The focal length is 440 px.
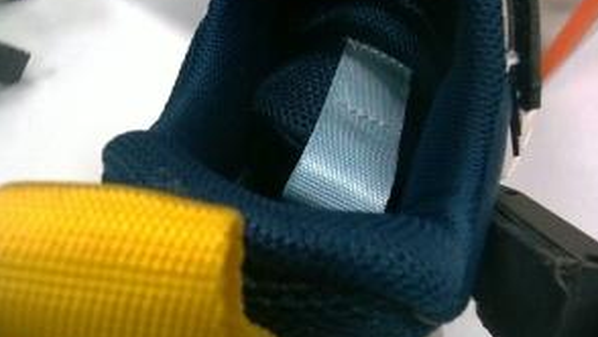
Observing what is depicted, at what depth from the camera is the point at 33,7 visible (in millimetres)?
304

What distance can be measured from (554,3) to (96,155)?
11.14 inches

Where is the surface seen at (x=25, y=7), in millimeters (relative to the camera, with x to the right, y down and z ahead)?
(-197, -117, 304)

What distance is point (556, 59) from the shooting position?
0.222 metres

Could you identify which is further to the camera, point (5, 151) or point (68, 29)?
point (68, 29)

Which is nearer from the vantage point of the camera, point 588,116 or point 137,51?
point 588,116

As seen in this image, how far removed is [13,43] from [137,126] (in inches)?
5.08

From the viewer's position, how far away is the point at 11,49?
240 millimetres

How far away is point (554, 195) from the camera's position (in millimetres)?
205

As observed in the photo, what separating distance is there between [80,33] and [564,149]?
0.950ft

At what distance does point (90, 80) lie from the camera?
0.256m

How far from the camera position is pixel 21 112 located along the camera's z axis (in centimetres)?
24.1

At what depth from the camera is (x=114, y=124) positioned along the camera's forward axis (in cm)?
23.4

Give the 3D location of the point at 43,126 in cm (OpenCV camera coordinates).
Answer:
(-14.2, -2.3, 23.4)

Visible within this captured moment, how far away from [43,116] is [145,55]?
0.070 meters

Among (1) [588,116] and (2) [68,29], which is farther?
(2) [68,29]

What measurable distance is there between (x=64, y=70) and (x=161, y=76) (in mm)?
64

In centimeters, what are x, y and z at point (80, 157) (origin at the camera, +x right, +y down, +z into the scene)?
(-11.3, -0.6, 22.1)

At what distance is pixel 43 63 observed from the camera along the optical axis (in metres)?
0.266

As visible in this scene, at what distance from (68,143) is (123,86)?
4.7 cm

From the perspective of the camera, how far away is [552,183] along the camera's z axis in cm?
20.8
